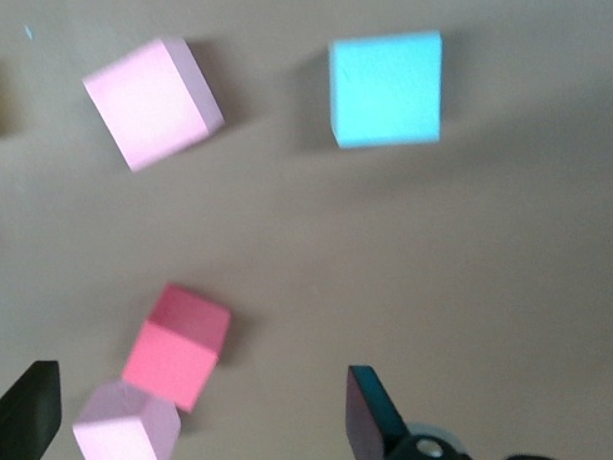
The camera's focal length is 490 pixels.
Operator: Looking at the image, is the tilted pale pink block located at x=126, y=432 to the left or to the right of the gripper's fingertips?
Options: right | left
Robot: left
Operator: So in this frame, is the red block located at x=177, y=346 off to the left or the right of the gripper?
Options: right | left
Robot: left
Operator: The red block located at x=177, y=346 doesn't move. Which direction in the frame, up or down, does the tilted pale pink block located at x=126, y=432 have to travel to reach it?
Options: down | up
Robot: up
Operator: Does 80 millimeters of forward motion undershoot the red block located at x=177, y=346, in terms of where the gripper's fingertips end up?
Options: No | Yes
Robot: Yes
